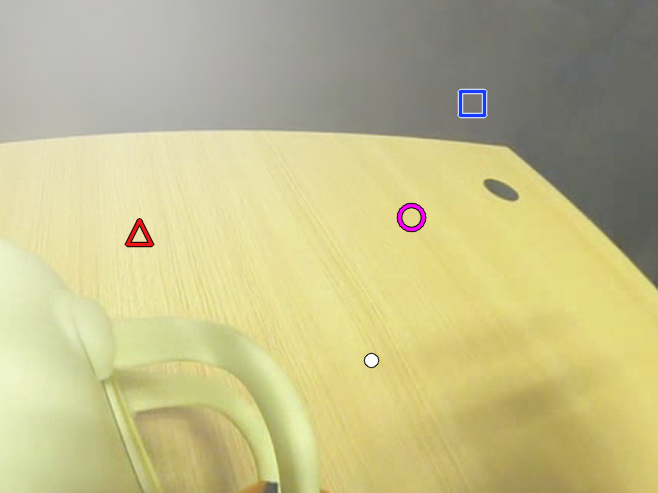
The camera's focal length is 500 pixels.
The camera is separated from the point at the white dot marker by 357 mm.
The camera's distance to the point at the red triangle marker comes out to 400 mm.
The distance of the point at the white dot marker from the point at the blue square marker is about 482 mm.
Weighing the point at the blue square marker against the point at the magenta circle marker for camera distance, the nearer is the point at the magenta circle marker.
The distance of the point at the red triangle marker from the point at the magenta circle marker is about 278 mm.
